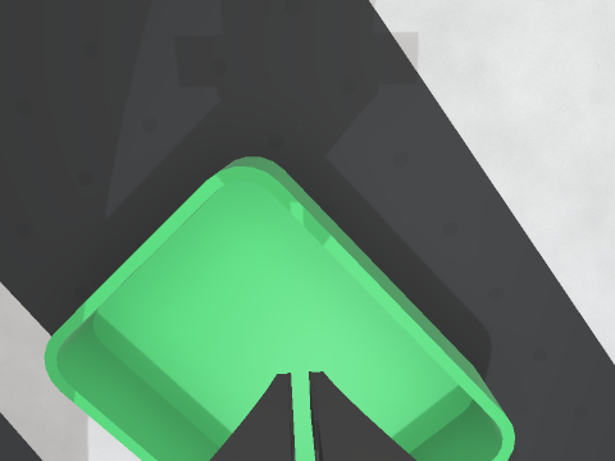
**Question:** Determine the left-right offset of the tray at (260, 324) from the fingertips. I need it in mm. A rough figure will do.
**Answer:** Best guess: 18mm left.

**Question:** What tool-frame translation puts the tip on the point at (593, 37) in mm? A rough figure will do.
**Answer:** Travel 148mm right, 128mm up and 104mm forward.

**Question:** How far apart are the jaw tips and the point at (305, 382) in mm? A rough figure will do.
**Answer:** About 119mm.

**Question:** How far is the point at (177, 324) laterally from where the fingertips are in mm? A rough figure will do.
**Answer:** From here, 66mm left.

**Question:** How far in front of the end effector tip, along its axis, is the point at (177, 324) in mm? A rough figure will do.
**Answer:** Something like 107mm.

**Question:** What's the approach-axis offset to the tray at (260, 324) from the fingertips in mm? A rough figure will do.
**Answer:** Roughly 104mm ahead of the tips.

